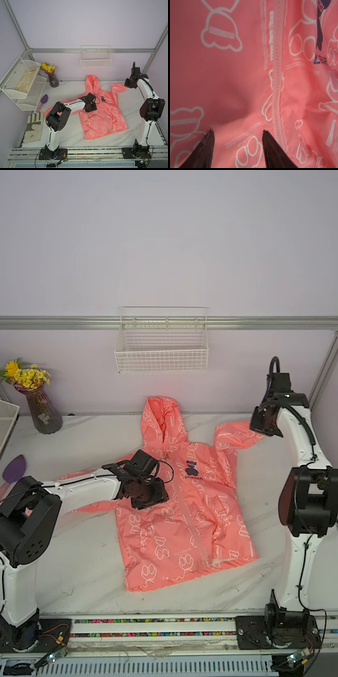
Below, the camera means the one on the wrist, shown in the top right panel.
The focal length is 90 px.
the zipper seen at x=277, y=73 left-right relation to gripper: Right.
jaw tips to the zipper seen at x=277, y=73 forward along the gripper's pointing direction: 4.4 cm.
